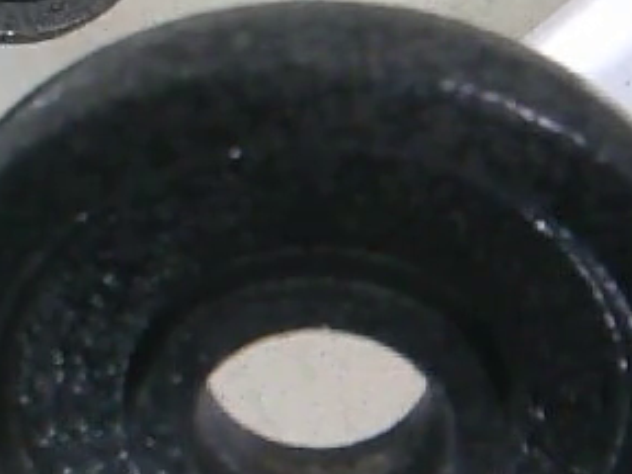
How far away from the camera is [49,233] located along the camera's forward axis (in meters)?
0.092

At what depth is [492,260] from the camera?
94mm

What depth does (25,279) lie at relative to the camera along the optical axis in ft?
0.310

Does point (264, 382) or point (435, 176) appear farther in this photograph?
point (264, 382)

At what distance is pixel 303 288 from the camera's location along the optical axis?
96 mm

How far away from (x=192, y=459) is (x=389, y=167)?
3.5 cm

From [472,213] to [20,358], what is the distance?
4.2 centimetres

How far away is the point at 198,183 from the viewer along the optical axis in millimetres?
90

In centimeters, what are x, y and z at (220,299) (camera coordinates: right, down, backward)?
(-0.8, 0.5, -9.6)

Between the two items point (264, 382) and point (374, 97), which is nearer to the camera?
point (374, 97)

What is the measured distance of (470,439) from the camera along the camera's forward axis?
10.3cm

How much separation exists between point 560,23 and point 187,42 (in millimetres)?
217

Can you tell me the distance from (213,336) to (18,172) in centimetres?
2.3

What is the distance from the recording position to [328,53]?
8.7 centimetres

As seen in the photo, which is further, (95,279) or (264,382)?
(264,382)

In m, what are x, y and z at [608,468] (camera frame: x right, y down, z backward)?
(0.027, 0.021, -0.104)

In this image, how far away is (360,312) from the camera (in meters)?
0.097

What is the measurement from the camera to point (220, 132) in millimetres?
88

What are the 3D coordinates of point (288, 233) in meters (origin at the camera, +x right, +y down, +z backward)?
(-0.002, 0.000, -0.093)
